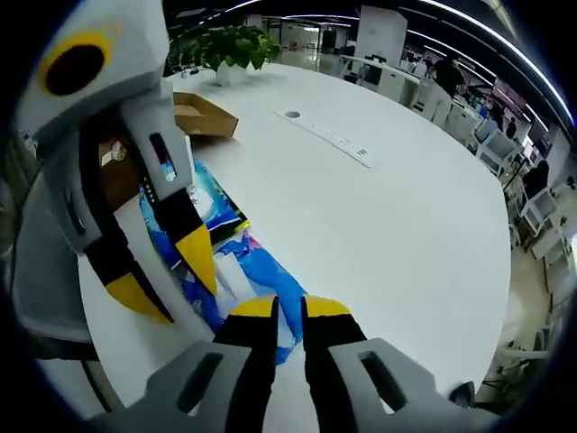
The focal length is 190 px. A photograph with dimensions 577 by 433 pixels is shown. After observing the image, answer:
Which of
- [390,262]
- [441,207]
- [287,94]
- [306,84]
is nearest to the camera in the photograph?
[390,262]

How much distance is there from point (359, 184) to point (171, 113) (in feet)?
0.95

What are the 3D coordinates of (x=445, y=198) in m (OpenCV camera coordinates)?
(0.334, -0.032, 0.304)

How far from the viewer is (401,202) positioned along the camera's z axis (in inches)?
11.25

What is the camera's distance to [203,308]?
5.05 inches

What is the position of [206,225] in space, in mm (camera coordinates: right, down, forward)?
(-91, 13, 195)

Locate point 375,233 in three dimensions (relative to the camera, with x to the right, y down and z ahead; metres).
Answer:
(0.121, 0.028, 0.248)

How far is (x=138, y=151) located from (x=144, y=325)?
0.21 metres

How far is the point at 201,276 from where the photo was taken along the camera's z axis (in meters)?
0.10

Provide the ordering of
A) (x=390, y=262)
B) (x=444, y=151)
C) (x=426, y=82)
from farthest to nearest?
(x=426, y=82) → (x=444, y=151) → (x=390, y=262)

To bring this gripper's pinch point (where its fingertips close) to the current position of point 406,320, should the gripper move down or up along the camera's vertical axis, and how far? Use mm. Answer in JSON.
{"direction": "down", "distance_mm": 77}

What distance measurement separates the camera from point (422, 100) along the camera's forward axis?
5.866 feet

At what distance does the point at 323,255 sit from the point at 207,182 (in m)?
0.18

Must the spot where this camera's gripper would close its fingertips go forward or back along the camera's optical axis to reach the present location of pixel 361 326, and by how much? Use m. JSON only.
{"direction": "forward", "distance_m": 0.046}

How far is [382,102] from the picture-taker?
0.62m

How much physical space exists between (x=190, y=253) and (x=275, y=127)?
38.3cm

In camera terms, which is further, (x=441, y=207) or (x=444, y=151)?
(x=444, y=151)

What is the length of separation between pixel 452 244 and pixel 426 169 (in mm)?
201

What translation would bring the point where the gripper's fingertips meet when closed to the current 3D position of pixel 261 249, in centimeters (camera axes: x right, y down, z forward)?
(-3.8, -2.1, 4.8)

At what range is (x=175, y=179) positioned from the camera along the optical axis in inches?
3.17

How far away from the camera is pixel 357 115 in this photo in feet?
1.60

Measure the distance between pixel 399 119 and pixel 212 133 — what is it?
592mm

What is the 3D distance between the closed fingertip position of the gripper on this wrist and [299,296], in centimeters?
2.1

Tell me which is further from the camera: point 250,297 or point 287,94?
point 287,94

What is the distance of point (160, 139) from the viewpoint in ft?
0.24

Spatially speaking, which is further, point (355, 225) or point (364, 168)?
point (364, 168)

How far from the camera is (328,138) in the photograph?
1.267ft
